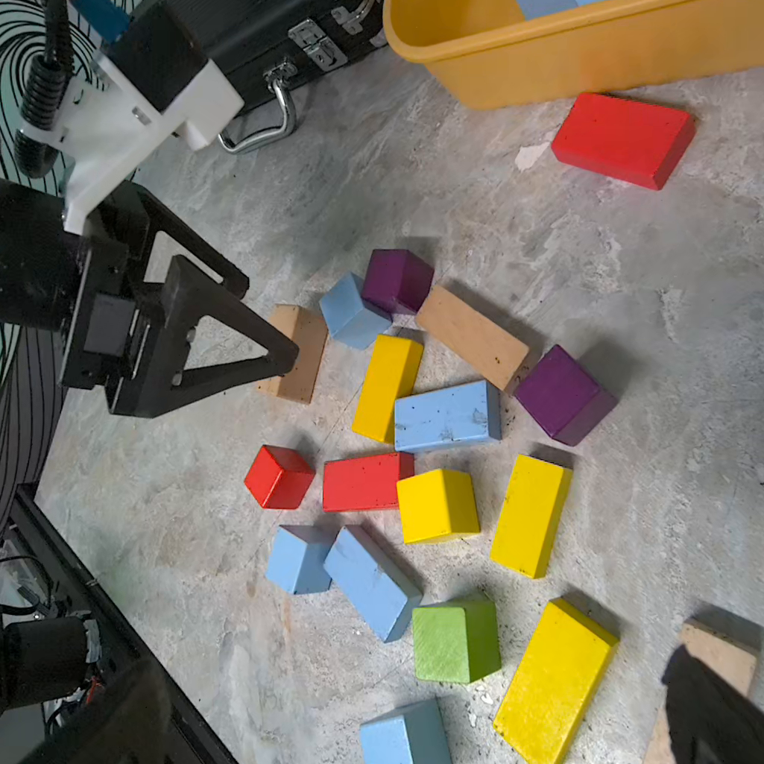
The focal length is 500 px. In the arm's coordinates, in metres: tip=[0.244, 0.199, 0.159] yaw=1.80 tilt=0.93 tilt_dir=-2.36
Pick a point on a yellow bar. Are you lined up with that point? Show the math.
Yellow bar: at (572, 646)
Going straight down, the gripper lands at: (612, 618)
Offset right in the picture ≈ -0.014 m
Offset up in the picture ≈ -0.010 m
Picture right, in the arm's axes = (cos(yaw), sin(yaw)) = (cos(1.80), sin(1.80)) = (-0.227, 0.974)
Picture up, in the arm's axes = (-sin(yaw), cos(yaw)) = (-0.974, -0.227)
Move = offset right × picture right + offset up × picture up = -0.014 × (-0.227, 0.974) + (-0.010) × (-0.974, -0.227) = (0.013, -0.011) m
Goal = tip + move = (0.244, 0.199) + (0.013, -0.011) = (0.257, 0.188) m
Length of the move = √(0.013² + (-0.011)²) = 0.017 m
Lined up (within 0.02 m)? 0.017 < 0.02, so yes
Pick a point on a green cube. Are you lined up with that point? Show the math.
Green cube: at (458, 634)
Going straight down, the gripper lands at: (612, 618)
Offset right in the picture ≈ -0.061 m
Offset up in the picture ≈ -0.008 m
Picture right, in the arm's axes = (cos(yaw), sin(yaw)) = (cos(1.80), sin(1.80)) = (-0.227, 0.974)
Picture up, in the arm's axes = (-sin(yaw), cos(yaw)) = (-0.974, -0.227)
Move = offset right × picture right + offset up × picture up = -0.061 × (-0.227, 0.974) + (-0.008) × (-0.974, -0.227) = (0.022, -0.058) m
Goal = tip + move = (0.244, 0.199) + (0.022, -0.058) = (0.266, 0.141) m
Length of the move = √(0.022² + (-0.058)²) = 0.062 m
Lined up (within 0.02 m)? 0.062 ≥ 0.02, so no
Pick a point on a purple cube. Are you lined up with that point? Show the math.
Purple cube: at (566, 401)
Going straight down, the gripper lands at: (612, 618)
Offset right in the picture ≈ -0.003 m
Offset up in the picture ≈ 0.084 m
Picture right, in the arm's axes = (cos(yaw), sin(yaw)) = (cos(1.80), sin(1.80)) = (-0.227, 0.974)
Picture up, in the arm's axes = (-sin(yaw), cos(yaw)) = (-0.974, -0.227)
Move = offset right × picture right + offset up × picture up = -0.003 × (-0.227, 0.974) + 0.084 × (-0.974, -0.227) = (-0.081, -0.022) m
Goal = tip + move = (0.244, 0.199) + (-0.081, -0.022) = (0.163, 0.177) m
Length of the move = √((-0.081)² + (-0.022)²) = 0.084 m
Lined up (within 0.02 m)? 0.084 ≥ 0.02, so no
